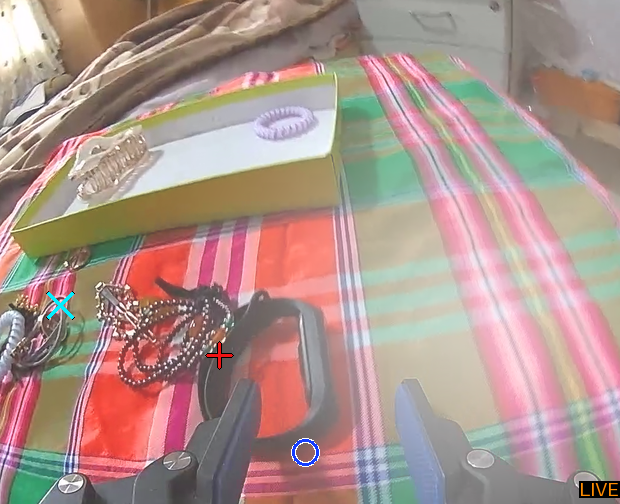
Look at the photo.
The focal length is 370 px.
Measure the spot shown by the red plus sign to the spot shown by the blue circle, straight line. about 5.4 centimeters
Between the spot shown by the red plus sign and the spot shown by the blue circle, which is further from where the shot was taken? the spot shown by the red plus sign
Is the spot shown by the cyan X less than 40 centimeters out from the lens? yes
